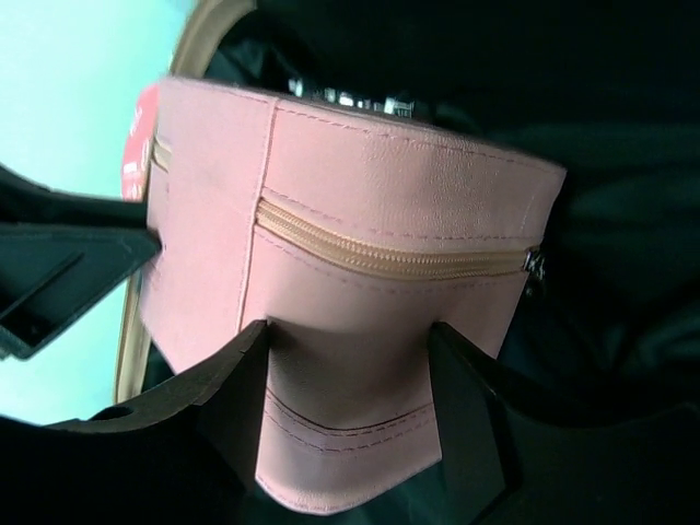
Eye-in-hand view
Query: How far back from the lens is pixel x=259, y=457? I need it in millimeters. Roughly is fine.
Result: That's 159 mm.
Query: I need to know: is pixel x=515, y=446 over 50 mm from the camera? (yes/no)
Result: Yes
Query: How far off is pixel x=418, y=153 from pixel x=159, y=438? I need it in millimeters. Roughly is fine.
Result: It comes to 93 mm.
